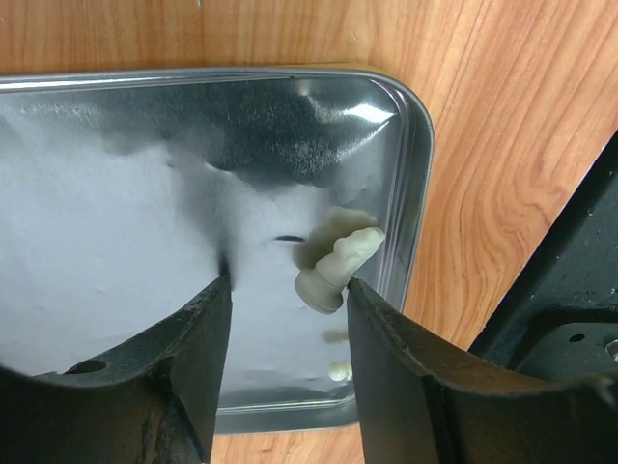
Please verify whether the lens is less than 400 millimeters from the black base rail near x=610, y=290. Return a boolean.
True

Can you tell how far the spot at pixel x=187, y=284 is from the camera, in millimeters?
150 millimeters

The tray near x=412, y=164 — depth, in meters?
0.121 meters

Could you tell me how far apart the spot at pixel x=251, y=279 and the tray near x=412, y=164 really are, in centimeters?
6.7 centimeters

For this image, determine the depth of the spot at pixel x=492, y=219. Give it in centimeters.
14.3 centimeters

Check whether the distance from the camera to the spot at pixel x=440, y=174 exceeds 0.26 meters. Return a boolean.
False

